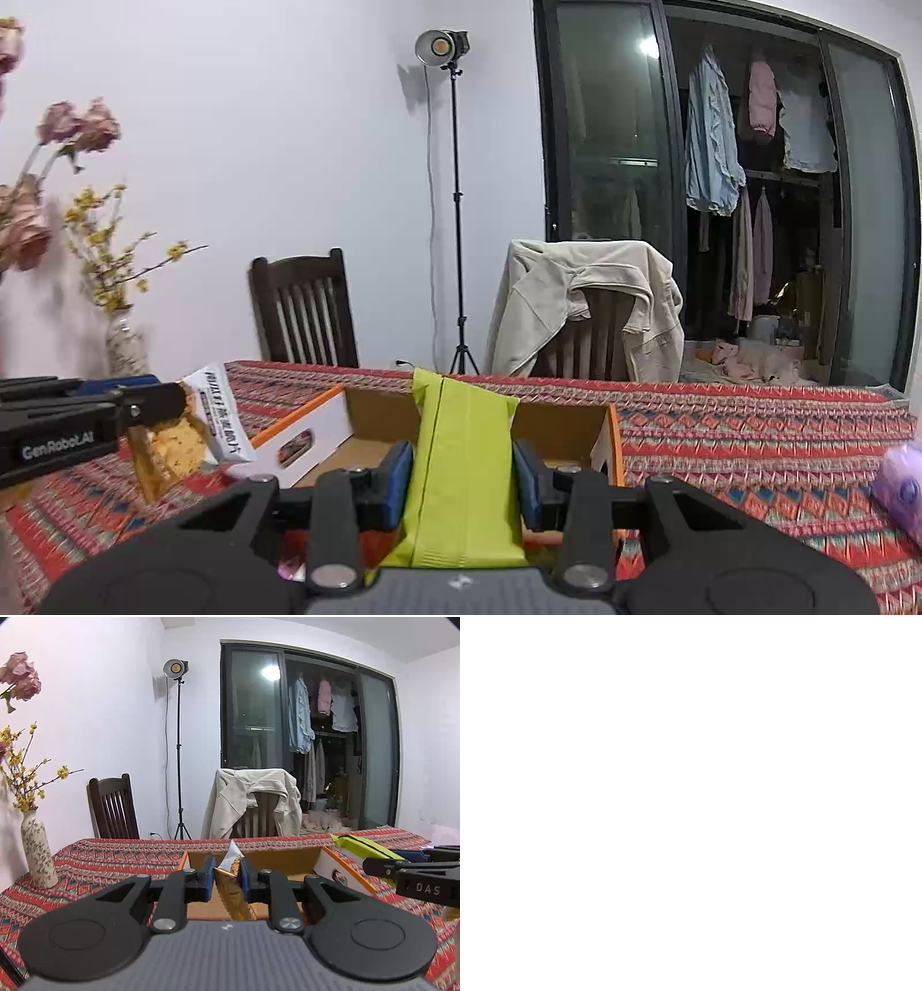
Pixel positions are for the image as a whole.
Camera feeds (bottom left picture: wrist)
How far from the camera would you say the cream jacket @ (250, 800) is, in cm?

~126.3cm

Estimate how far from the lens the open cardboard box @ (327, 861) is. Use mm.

~441mm

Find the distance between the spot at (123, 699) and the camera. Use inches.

~41.6in

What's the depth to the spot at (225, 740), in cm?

~199.4cm

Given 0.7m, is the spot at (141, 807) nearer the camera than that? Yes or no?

no

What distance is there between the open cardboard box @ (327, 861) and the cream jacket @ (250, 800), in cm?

~84.3cm

